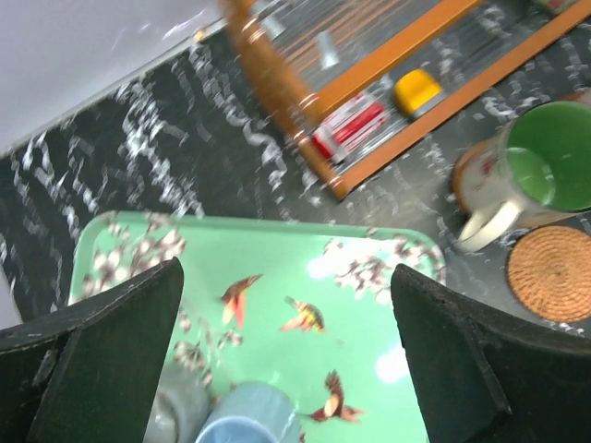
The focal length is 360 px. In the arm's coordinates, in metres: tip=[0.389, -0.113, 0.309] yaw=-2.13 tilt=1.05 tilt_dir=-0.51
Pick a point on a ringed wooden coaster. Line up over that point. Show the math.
Ringed wooden coaster: at (548, 268)
Where the gripper would land: (309, 283)
Gap right in the image ≈ 0.268 m
Gap up in the image ≈ 0.018 m
Image right, in the arm's axes = (cos(yaw), sin(yaw)) = (cos(-2.13), sin(-2.13)) = (-0.531, -0.848)
Image up, in the arm's axes = (-sin(yaw), cos(yaw)) = (0.848, -0.531)
Move = gap right × image right + gap up × image up = 0.268 × (-0.531, -0.848) + 0.018 × (0.848, -0.531) = (-0.127, -0.237) m
Target = tip + move = (0.389, -0.113) + (-0.127, -0.237) = (0.262, -0.350) m
Distance to move = √((-0.127)² + (-0.237)²) = 0.269 m
Already lined up (within 0.02 m)? 0.269 ≥ 0.02, so no
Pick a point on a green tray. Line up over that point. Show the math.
Green tray: at (331, 348)
Where the gripper would land: (309, 283)
Gap right in the image ≈ 0.024 m
Gap up in the image ≈ -0.074 m
Image right, in the arm's axes = (cos(yaw), sin(yaw)) = (cos(-2.13), sin(-2.13)) = (-0.531, -0.848)
Image up, in the arm's axes = (-sin(yaw), cos(yaw)) = (0.848, -0.531)
Move = gap right × image right + gap up × image up = 0.024 × (-0.531, -0.848) + (-0.074) × (0.848, -0.531) = (-0.075, 0.019) m
Target = tip + move = (0.389, -0.113) + (-0.075, 0.019) = (0.314, -0.094) m
Distance to move = √((-0.075)² + 0.019²) = 0.077 m
Already lined up (within 0.02 m)? 0.077 ≥ 0.02, so no
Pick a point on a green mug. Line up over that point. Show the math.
Green mug: at (530, 177)
Where the gripper would land: (309, 283)
Gap right in the image ≈ 0.249 m
Gap up in the image ≈ 0.118 m
Image right, in the arm's axes = (cos(yaw), sin(yaw)) = (cos(-2.13), sin(-2.13)) = (-0.531, -0.848)
Image up, in the arm's axes = (-sin(yaw), cos(yaw)) = (0.848, -0.531)
Move = gap right × image right + gap up × image up = 0.249 × (-0.531, -0.848) + 0.118 × (0.848, -0.531) = (-0.032, -0.274) m
Target = tip + move = (0.389, -0.113) + (-0.032, -0.274) = (0.357, -0.387) m
Distance to move = √((-0.032)² + (-0.274)²) = 0.276 m
Already lined up (within 0.02 m)? 0.276 ≥ 0.02, so no
